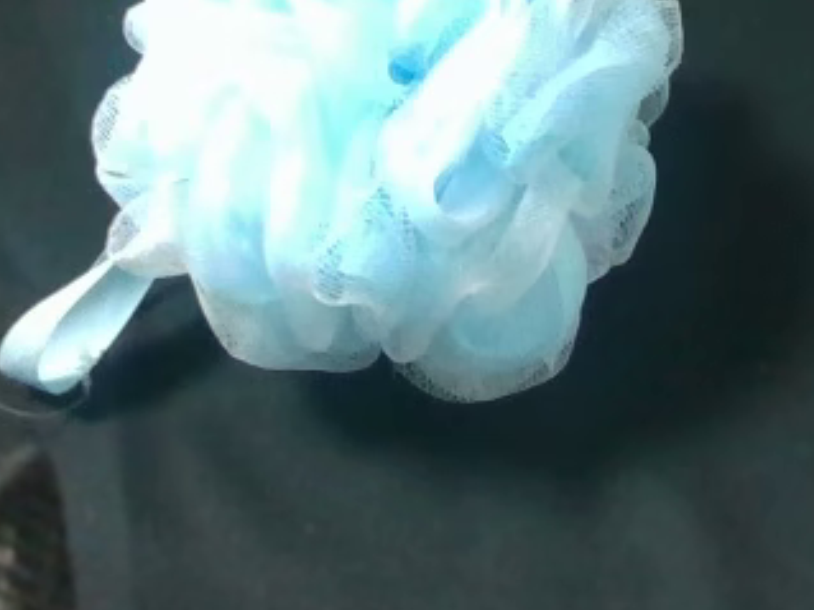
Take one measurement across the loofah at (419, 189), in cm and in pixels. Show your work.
True size ≈ 13.7 cm
Edge pixels: (124, 79), (616, 264)
Apparent size = √((616 − 124)² + (264 − 79)²) = 526 px
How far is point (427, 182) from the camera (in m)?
0.36
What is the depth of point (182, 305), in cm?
44.4
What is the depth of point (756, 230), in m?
0.46
